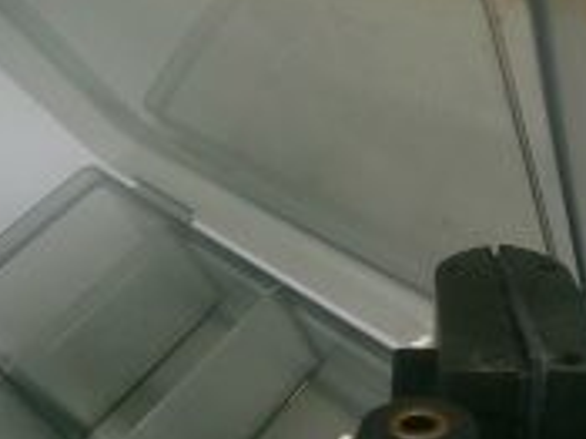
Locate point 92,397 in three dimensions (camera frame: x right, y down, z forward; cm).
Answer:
(-6.1, 5.5, 23.6)

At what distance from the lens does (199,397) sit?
0.195 m

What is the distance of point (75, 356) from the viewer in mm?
226

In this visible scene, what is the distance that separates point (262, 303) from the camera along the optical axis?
7.78 inches

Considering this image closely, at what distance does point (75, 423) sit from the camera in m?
0.235

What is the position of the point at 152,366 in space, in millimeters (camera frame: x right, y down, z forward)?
(-45, 49, 249)

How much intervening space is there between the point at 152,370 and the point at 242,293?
38mm

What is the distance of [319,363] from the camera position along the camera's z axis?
224 mm

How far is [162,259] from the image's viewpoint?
236mm

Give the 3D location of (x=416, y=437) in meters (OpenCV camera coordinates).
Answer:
(0.012, 0.021, 0.068)

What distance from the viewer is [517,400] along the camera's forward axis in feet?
0.242

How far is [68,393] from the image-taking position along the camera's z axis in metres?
0.229

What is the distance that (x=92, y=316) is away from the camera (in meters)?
0.225
